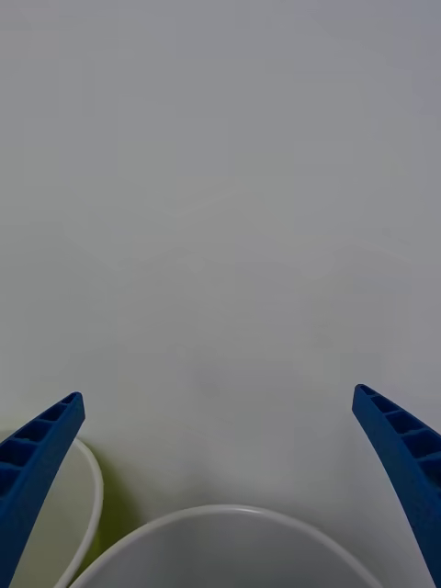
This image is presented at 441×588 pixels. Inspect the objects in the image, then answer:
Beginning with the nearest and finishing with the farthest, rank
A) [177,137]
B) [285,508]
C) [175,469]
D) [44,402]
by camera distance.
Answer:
[177,137]
[285,508]
[175,469]
[44,402]

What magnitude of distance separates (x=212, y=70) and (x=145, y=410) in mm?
247

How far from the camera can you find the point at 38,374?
0.313m

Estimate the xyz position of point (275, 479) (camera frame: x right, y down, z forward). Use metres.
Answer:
(0.042, 0.132, 0.259)

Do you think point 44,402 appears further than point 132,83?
Yes

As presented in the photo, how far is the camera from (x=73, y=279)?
28.1cm

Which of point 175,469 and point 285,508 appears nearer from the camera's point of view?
point 285,508

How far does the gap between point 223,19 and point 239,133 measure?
0.245 ft

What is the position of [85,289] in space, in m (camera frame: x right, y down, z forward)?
(-0.101, -0.005, 0.279)

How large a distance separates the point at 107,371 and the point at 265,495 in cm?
15.2

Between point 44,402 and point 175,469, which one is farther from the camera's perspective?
point 44,402

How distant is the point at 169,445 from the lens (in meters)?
0.283

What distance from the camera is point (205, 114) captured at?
0.235m

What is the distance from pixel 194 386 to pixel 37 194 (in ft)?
0.624

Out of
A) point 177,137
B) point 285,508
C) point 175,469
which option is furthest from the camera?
point 175,469

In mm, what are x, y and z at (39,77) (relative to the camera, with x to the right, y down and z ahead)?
(-133, -165, 268)

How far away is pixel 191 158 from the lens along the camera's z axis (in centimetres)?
23.7

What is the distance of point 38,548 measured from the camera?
0.348 meters

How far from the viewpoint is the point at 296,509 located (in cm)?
26.1

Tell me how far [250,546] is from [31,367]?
227mm

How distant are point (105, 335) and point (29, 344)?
7.8 centimetres

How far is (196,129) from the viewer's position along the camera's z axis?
23.6cm

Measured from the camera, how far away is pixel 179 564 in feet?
0.835
